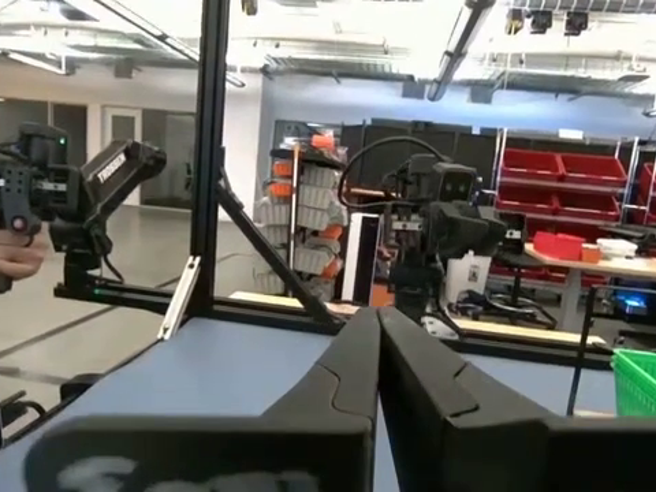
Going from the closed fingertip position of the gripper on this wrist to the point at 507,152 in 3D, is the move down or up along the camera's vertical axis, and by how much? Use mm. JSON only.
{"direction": "up", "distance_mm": 770}

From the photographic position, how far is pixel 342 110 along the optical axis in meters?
4.382

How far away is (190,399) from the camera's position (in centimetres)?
49.0

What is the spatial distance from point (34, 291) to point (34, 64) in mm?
2436

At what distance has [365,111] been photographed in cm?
433.1

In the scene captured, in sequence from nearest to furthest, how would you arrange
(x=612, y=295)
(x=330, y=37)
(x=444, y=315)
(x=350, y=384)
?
1. (x=350, y=384)
2. (x=444, y=315)
3. (x=612, y=295)
4. (x=330, y=37)

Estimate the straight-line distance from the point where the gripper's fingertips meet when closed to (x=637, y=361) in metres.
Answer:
0.442

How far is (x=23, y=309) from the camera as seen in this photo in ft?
9.552

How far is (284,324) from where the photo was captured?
2.373 ft

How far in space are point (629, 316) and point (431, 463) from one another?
12.177ft

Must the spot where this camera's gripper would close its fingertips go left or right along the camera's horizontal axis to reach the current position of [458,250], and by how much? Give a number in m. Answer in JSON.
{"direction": "right", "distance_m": 0.142}

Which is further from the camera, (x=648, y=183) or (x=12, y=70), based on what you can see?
(x=12, y=70)

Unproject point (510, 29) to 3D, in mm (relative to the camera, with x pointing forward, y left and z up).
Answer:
(3490, -1450, 1723)

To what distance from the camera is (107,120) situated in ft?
14.192

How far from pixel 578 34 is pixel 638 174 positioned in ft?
3.952

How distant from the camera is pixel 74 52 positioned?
4253mm

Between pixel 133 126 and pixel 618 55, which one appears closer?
pixel 618 55

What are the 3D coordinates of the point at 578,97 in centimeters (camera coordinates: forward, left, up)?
(388.8, -222.6, 131.7)

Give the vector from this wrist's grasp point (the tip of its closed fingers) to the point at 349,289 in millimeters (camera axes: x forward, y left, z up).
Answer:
(2266, -101, -211)

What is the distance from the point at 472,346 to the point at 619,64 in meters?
3.907

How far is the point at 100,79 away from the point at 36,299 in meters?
2.322

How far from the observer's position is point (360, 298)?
7.762 feet

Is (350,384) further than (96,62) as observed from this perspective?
No

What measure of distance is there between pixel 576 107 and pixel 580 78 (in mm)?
261

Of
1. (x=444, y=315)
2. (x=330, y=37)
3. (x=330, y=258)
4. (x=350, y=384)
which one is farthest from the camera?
(x=330, y=37)

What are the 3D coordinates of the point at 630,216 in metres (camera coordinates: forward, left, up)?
(3.509, -2.429, 0.236)

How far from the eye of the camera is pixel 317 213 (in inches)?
96.48
